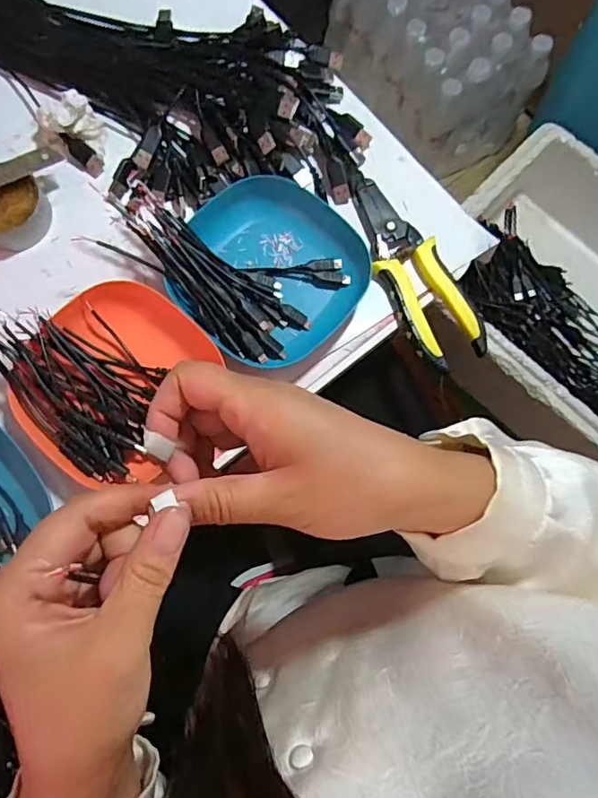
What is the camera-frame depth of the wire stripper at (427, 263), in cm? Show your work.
Edges: (381, 191), (477, 355)
Actual size parallel to the image plane ≈ 15.4 cm
Apparent size = √((477 - 381)² + (355 - 191)²) = 190 px
Focal length ≈ 530 px
Distance from the camera = focal length × actual size / apparent size = 530 × 15.4 / 190 = 43.0 cm
